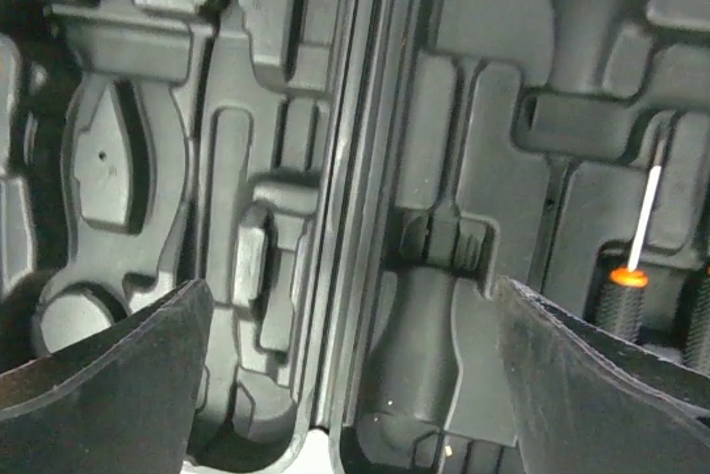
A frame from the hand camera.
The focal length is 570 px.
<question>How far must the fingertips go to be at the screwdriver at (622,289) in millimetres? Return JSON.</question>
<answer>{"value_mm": 93}</answer>
